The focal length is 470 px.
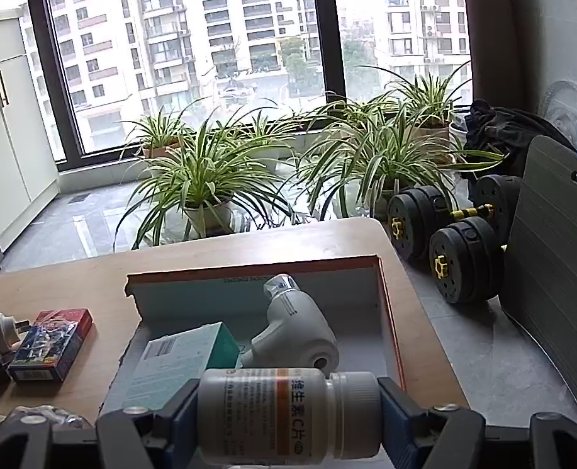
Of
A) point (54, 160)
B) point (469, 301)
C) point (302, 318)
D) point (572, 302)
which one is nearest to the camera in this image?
point (302, 318)

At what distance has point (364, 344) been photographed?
35.5 cm

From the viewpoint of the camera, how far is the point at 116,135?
198.3 centimetres

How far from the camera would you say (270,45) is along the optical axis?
6.004 feet

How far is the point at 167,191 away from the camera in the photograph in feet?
4.25

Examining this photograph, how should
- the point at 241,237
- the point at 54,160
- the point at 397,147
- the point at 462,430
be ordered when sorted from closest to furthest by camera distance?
the point at 462,430 < the point at 241,237 < the point at 397,147 < the point at 54,160

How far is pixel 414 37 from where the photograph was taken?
1794 millimetres

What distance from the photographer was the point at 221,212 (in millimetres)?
1317

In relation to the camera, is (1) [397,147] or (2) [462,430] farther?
(1) [397,147]

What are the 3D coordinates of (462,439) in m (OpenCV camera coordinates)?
(0.032, 0.037, 0.076)

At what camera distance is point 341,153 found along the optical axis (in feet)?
4.03

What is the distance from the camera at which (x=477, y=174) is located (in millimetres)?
1253

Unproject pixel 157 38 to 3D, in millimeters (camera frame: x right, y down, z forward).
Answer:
(-542, -829, 1799)

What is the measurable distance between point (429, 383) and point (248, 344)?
14.7 cm

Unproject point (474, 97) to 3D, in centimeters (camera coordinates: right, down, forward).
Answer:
(68.3, -51.5, 159.2)

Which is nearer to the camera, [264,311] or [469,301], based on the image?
[264,311]

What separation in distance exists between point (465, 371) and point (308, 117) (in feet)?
4.43

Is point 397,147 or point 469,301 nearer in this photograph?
point 469,301

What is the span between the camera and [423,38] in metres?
1.79

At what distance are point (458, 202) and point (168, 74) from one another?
1283 millimetres

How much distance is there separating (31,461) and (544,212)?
877 mm

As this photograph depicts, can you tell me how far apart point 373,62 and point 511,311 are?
1297 mm

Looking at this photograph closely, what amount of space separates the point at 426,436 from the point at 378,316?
0.29 m
